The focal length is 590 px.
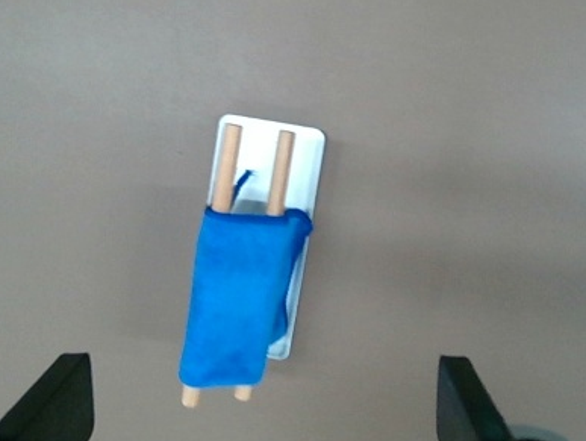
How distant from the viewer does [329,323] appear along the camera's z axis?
0.621m

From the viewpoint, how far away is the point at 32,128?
24.03 inches

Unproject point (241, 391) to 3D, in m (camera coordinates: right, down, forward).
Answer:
(-0.045, 0.149, 0.529)

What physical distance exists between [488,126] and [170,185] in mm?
329

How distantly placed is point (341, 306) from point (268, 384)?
11.4cm

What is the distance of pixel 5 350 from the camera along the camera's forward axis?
651 millimetres

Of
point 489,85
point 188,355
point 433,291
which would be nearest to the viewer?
point 188,355

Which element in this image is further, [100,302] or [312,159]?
[100,302]

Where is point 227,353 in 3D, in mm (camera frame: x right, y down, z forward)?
(-54, 111, 504)

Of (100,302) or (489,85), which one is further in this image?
(100,302)

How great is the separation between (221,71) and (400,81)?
0.181 metres

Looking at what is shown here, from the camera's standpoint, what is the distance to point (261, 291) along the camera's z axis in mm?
504

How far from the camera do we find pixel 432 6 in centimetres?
56.3

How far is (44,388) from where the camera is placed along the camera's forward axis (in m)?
0.134

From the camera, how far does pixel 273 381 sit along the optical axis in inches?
25.00

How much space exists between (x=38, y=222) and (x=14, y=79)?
0.151 m

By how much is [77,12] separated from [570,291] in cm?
57.8

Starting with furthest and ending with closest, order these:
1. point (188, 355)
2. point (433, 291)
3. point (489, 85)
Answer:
1. point (433, 291)
2. point (489, 85)
3. point (188, 355)

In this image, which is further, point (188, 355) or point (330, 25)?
point (330, 25)

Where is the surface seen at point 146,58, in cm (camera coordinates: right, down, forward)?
(-15.0, -16.6, 59.1)

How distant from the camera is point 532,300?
602 mm

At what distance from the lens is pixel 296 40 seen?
57.7 centimetres

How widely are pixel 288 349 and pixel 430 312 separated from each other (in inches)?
5.97
